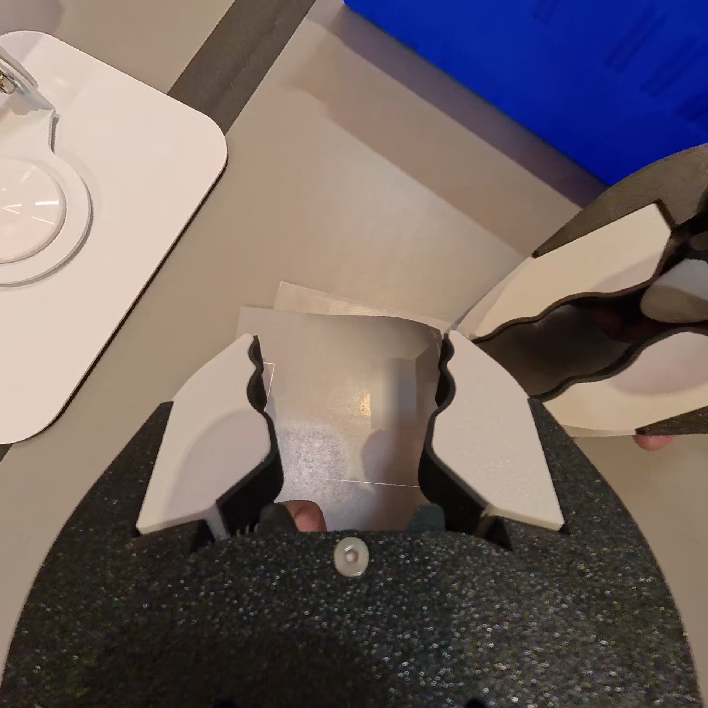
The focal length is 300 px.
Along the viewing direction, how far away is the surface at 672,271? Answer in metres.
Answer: 0.121 m.
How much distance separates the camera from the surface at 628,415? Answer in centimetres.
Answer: 11.4 cm.
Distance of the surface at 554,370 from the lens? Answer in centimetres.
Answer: 18.9 cm.
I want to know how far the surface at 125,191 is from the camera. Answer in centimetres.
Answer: 18.2 cm.
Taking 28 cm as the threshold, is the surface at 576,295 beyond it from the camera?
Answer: No.
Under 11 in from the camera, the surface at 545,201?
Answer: Yes.
